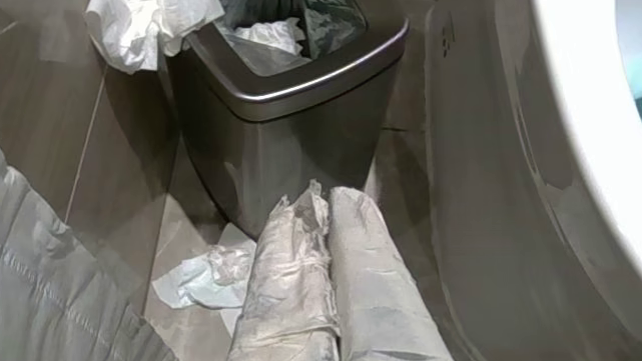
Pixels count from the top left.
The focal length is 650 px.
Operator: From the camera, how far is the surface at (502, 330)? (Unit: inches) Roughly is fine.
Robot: 26 in
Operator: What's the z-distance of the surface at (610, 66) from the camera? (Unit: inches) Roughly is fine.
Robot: 16 in
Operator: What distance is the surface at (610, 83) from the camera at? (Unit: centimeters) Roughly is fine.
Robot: 39 cm
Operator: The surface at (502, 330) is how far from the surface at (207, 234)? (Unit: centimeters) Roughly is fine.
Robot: 38 cm
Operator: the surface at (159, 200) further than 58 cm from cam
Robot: Yes
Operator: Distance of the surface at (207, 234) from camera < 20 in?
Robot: No
